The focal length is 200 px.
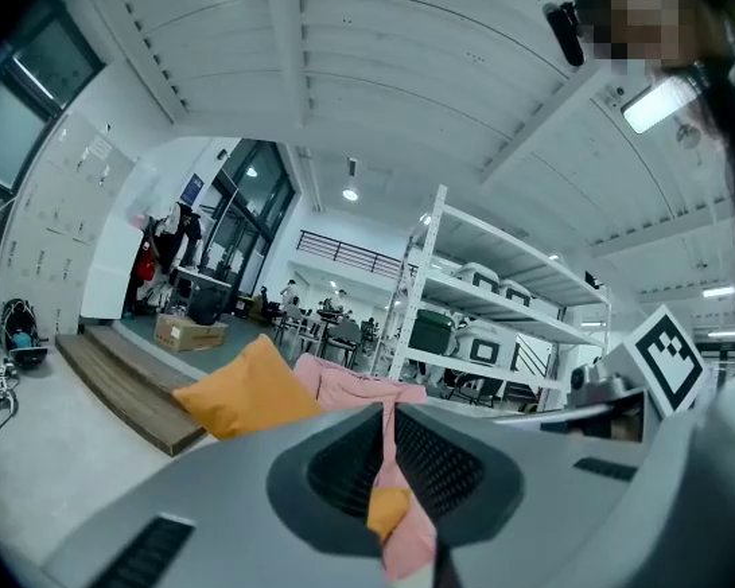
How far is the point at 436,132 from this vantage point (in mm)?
1513

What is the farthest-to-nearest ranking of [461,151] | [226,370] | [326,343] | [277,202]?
1. [277,202]
2. [326,343]
3. [461,151]
4. [226,370]

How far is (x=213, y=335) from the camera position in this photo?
208.6 cm

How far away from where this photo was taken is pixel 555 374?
5.056 ft

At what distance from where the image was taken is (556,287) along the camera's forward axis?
1356mm

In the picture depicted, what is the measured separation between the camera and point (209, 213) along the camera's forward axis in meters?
3.481

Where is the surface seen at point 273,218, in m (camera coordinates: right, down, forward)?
(-2.945, -2.370, 5.989)

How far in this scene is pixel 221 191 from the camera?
11.649ft

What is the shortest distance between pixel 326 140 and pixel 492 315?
7.251ft

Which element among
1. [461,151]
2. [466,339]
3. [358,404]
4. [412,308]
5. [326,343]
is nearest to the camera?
[358,404]

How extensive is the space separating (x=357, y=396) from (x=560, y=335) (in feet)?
5.588

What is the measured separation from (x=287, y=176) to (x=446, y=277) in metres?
6.721

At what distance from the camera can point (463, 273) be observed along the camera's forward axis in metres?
1.279

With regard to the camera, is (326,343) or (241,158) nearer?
(326,343)

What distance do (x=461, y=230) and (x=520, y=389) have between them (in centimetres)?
449.0

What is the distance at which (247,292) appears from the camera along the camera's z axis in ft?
18.383

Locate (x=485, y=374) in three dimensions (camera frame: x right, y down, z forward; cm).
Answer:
(63.4, 43.7, 94.7)

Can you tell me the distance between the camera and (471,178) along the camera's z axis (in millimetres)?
1783

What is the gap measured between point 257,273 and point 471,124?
249.16 inches

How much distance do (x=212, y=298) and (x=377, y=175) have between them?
16.054ft

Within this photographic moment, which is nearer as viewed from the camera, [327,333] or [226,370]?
[226,370]

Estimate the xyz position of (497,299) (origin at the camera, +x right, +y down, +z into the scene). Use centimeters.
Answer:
(72.5, 2.5, 100.8)

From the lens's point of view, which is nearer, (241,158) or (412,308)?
(412,308)
